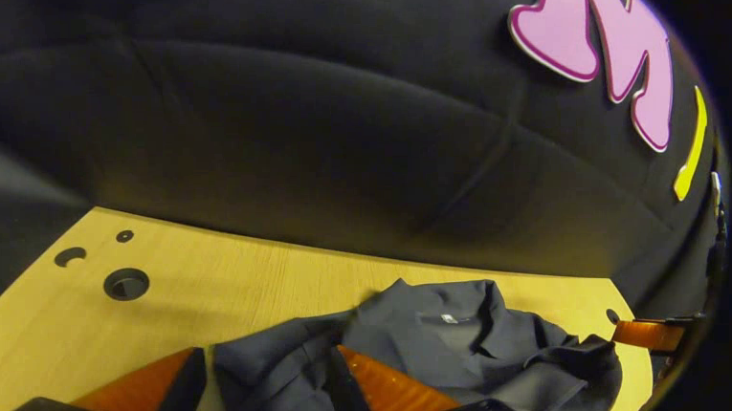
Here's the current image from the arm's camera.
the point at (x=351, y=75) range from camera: 20.9 cm
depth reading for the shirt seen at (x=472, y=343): 29.5 cm
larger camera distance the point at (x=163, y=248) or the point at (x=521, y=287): the point at (x=521, y=287)
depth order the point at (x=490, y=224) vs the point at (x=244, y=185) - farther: the point at (x=490, y=224)
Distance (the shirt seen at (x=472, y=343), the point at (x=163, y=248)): 38.4 cm
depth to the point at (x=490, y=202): 31.8 cm
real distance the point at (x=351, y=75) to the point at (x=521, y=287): 41.2 cm
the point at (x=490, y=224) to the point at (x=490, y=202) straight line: 4.2 cm
